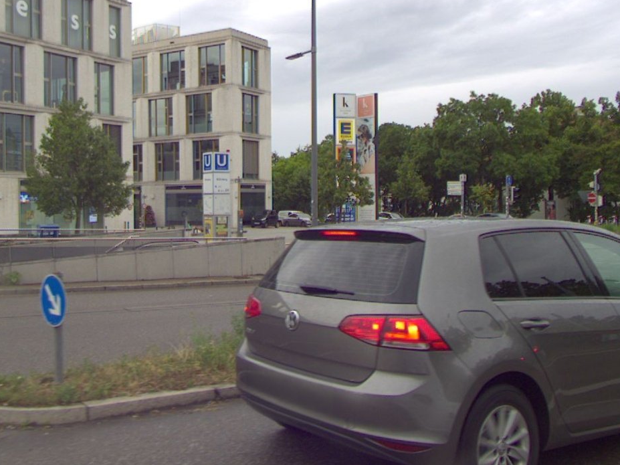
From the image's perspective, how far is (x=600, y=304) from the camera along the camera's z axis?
4305 millimetres

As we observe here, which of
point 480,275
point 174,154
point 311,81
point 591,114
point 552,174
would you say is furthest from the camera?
point 591,114

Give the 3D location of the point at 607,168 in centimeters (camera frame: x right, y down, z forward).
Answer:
(2777, -602, 6847)

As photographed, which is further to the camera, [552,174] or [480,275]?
[552,174]

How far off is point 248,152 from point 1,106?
26.3 meters

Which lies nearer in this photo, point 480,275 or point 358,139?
point 480,275

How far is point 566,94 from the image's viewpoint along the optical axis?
8367 cm

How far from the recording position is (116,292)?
42.7 ft

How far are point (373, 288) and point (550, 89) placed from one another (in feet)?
287

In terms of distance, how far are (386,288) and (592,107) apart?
255 ft

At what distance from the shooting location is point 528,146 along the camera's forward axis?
2854 inches

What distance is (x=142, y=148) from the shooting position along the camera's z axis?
59338 mm

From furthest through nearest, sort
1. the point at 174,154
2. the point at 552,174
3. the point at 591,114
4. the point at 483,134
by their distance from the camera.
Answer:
the point at 591,114 → the point at 552,174 → the point at 483,134 → the point at 174,154

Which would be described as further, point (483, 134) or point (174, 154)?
point (483, 134)

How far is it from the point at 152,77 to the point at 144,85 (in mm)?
1116

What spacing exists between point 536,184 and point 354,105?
41.6 metres

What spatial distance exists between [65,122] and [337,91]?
80.5 ft

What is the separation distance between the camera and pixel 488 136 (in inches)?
2823

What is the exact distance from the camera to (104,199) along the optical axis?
95.8 feet

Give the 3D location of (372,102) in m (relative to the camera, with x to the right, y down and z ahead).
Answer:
(4.27, -8.95, 48.33)

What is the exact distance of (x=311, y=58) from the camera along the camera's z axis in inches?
730

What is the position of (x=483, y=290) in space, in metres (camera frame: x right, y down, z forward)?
(1.04, 0.34, 4.30)

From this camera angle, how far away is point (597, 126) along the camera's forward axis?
77745 mm
